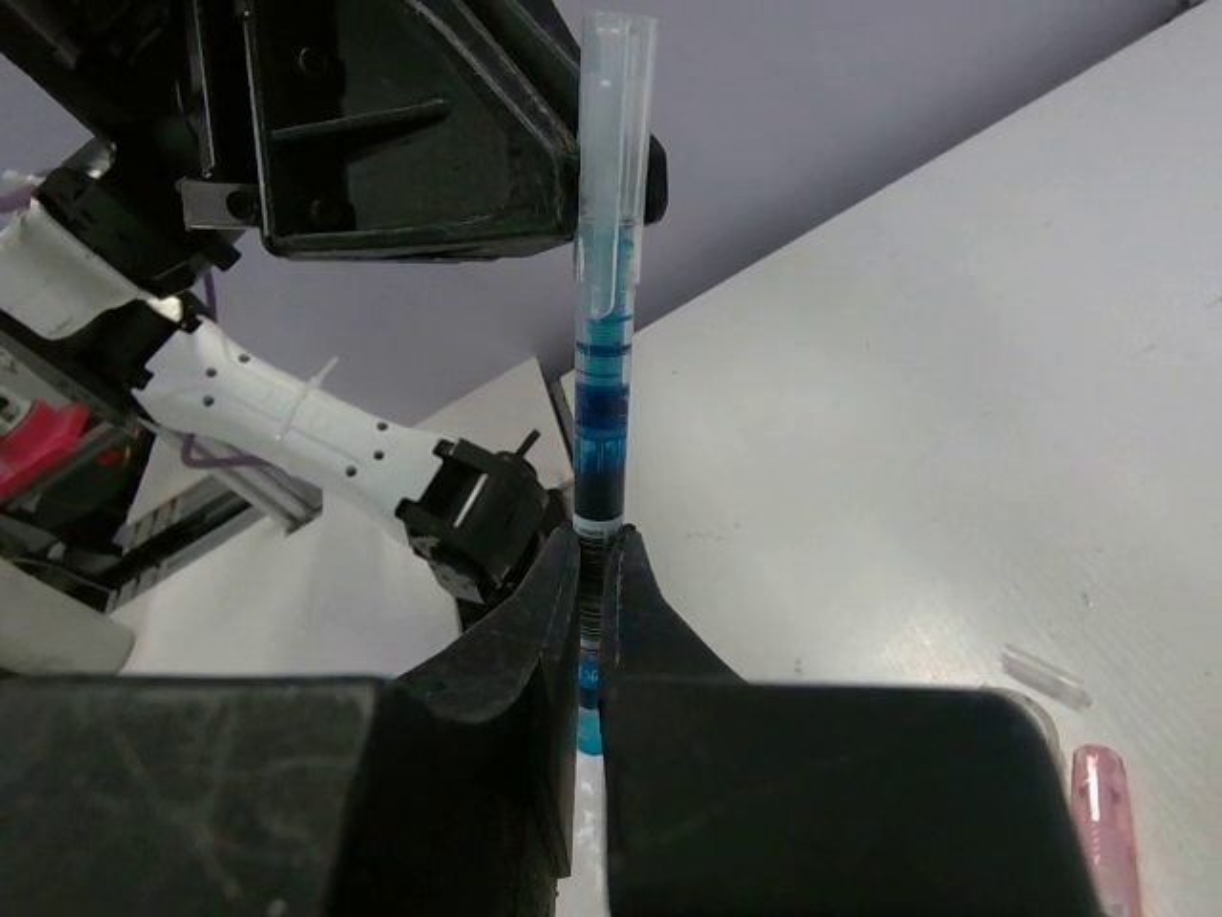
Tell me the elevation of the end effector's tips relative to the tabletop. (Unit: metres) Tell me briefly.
To bring its tips level with the tabletop, the hand must descend 0.312 metres.

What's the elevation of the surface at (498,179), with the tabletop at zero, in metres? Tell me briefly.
Relative to the tabletop, the height of the surface at (498,179) is 0.376 metres.

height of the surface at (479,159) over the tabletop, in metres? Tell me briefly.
Measured up from the tabletop, the surface at (479,159) is at 0.378 metres.

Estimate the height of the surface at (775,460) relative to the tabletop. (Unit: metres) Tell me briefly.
Measured up from the tabletop, the surface at (775,460) is at 0.000 metres.

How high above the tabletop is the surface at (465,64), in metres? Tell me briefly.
Relative to the tabletop, the height of the surface at (465,64) is 0.389 metres.

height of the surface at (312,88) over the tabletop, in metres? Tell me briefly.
The surface at (312,88) is 0.393 metres above the tabletop.

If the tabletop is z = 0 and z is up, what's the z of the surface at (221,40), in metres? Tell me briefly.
Measured up from the tabletop, the surface at (221,40) is at 0.406 metres.

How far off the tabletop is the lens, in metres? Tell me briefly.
The lens's height over the tabletop is 0.421 metres.

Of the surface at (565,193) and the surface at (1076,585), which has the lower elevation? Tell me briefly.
The one that's lower is the surface at (1076,585).

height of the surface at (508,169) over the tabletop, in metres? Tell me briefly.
Measured up from the tabletop, the surface at (508,169) is at 0.377 metres.

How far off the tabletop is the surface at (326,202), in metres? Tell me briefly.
Measured up from the tabletop, the surface at (326,202) is at 0.376 metres.

